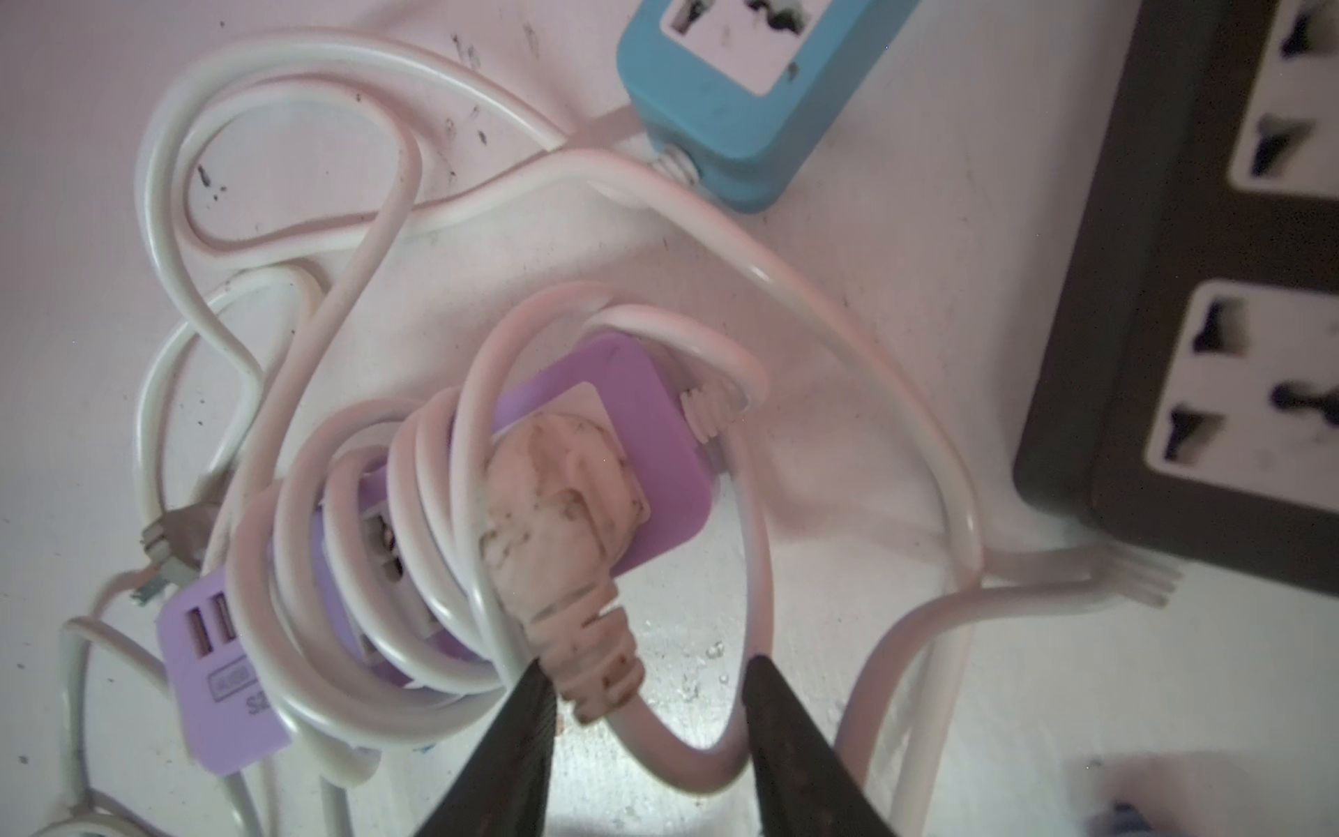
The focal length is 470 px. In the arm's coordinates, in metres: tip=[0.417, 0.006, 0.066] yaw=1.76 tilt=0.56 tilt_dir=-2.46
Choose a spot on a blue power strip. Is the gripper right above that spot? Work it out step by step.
Blue power strip: at (741, 74)
Spot straight below the gripper: (649, 685)
Error right in the picture ≈ 0.017 m
Error up in the picture ≈ 0.127 m
Picture right, in the arm's axes = (cos(yaw), sin(yaw)) = (cos(1.76), sin(1.76)) = (-0.188, 0.982)
Picture up, in the arm's axes = (-sin(yaw), cos(yaw)) = (-0.982, -0.188)
Move = error right · picture right + error up · picture up = 0.017 · (-0.188, 0.982) + 0.127 · (-0.982, -0.188) = (-0.128, -0.007) m
Goal = tip + move = (0.417, 0.006) + (-0.128, -0.007) = (0.289, -0.001) m
Distance to move = √((-0.128)² + (-0.007)²) = 0.128 m
Lined up (within 0.02 m)? 0.128 ≥ 0.02, so no
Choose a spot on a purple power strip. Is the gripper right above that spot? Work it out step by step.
Purple power strip: at (230, 722)
Spot straight below the gripper: (649, 685)
Error right in the picture ≈ -0.122 m
Error up in the picture ≈ -0.029 m
Picture right, in the arm's axes = (cos(yaw), sin(yaw)) = (cos(1.76), sin(1.76)) = (-0.188, 0.982)
Picture up, in the arm's axes = (-sin(yaw), cos(yaw)) = (-0.982, -0.188)
Move = error right · picture right + error up · picture up = -0.122 · (-0.188, 0.982) + (-0.029) · (-0.982, -0.188) = (0.051, -0.114) m
Goal = tip + move = (0.417, 0.006) + (0.051, -0.114) = (0.468, -0.108) m
Distance to move = √(0.051² + (-0.114)²) = 0.125 m
Lined up (within 0.02 m)? 0.125 ≥ 0.02, so no
